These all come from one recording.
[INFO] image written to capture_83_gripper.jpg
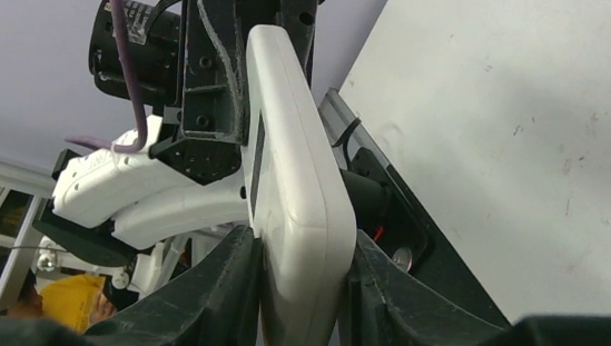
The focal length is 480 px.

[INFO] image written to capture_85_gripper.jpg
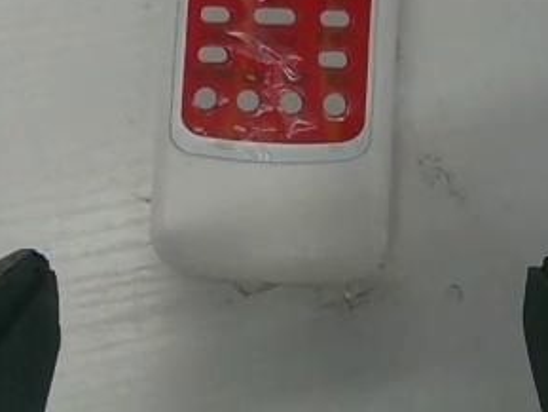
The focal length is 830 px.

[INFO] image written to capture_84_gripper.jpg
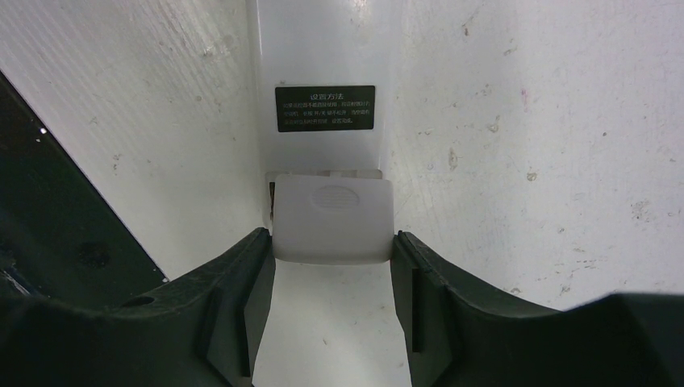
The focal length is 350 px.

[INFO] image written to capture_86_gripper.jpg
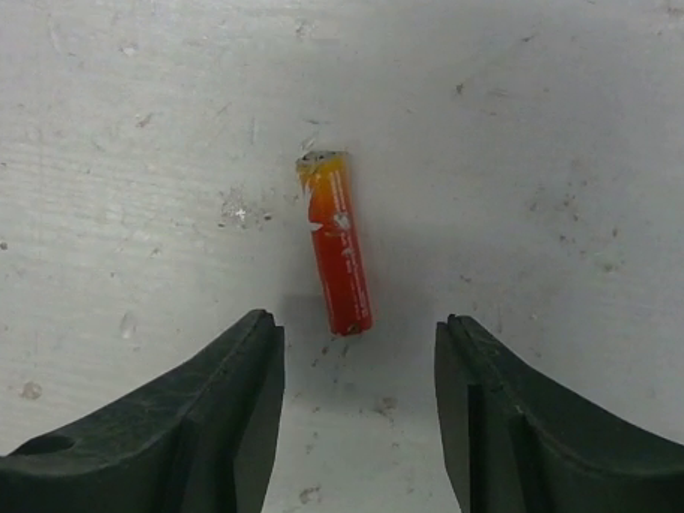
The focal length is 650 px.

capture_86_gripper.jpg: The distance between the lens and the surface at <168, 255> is 158 mm.
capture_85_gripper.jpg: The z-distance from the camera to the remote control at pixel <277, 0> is 182 mm.
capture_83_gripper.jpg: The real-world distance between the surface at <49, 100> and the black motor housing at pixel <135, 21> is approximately 439 mm.
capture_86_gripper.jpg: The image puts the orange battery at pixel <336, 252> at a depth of 148 mm.
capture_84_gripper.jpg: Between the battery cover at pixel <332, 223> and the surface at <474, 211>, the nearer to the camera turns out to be the battery cover at pixel <332, 223>.
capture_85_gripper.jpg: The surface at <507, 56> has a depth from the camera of 192 mm.
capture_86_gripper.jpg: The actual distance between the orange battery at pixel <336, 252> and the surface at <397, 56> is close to 46 mm.
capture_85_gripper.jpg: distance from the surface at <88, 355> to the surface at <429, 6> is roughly 118 mm
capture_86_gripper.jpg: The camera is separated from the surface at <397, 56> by 142 mm.
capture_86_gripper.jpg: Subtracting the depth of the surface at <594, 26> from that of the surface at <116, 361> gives 28 mm.
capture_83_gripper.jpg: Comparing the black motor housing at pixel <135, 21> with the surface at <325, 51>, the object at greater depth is the surface at <325, 51>.
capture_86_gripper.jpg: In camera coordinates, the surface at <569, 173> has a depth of 149 mm.
